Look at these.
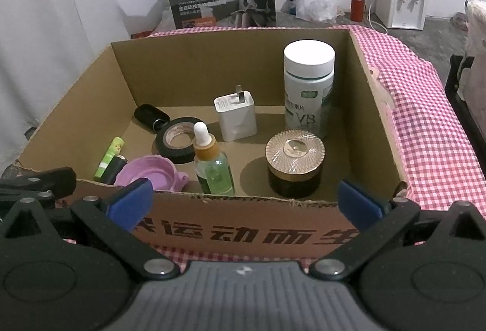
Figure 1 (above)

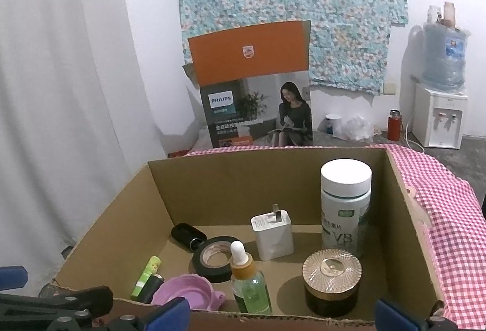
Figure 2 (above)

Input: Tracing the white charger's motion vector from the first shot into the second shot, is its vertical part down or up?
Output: down
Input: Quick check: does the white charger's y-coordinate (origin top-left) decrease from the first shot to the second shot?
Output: no
